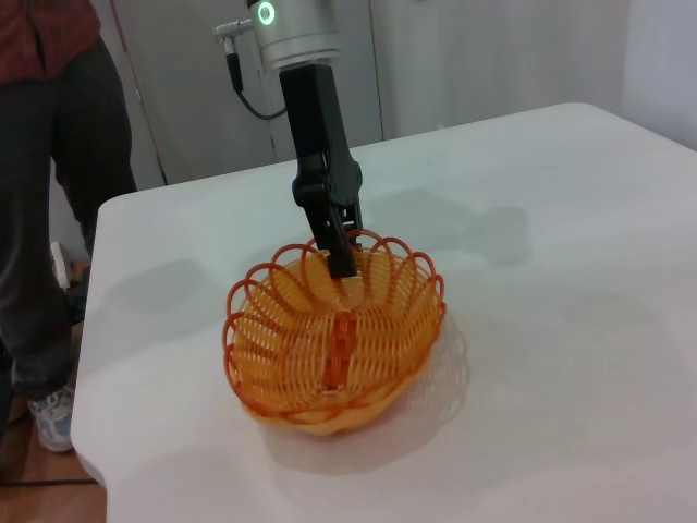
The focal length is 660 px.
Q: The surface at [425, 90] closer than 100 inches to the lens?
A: yes
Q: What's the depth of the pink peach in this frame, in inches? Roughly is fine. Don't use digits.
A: not in view
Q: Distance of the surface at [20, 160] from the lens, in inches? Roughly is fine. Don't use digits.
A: forty-seven inches
